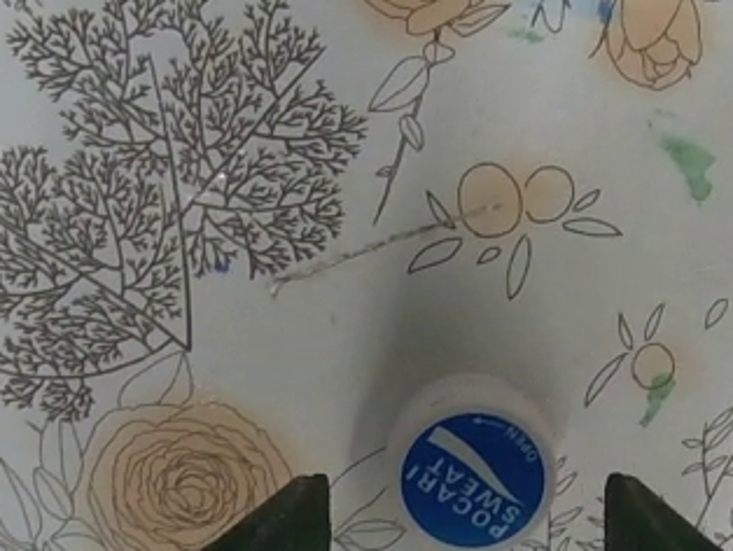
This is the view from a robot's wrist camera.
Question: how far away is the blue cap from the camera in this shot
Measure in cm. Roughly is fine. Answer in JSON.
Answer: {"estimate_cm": 15}

